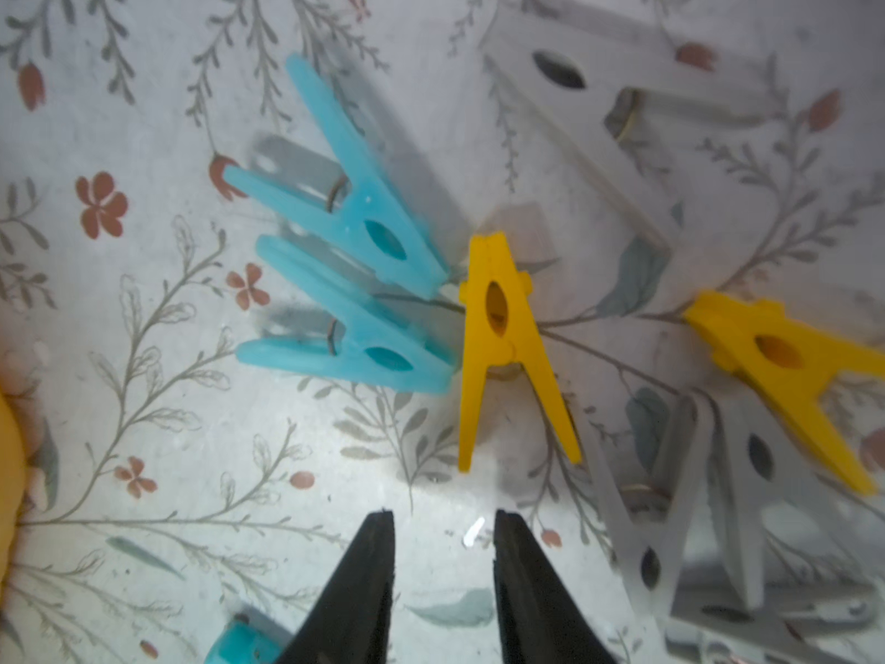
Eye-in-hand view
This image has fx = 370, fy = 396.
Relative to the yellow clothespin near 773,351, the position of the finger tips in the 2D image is lower.
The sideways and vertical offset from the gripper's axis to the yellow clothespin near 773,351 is 7.2 cm to the right and 4.7 cm up.
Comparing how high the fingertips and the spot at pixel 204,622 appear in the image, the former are higher.
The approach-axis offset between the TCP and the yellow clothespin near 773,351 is 0.8 cm.
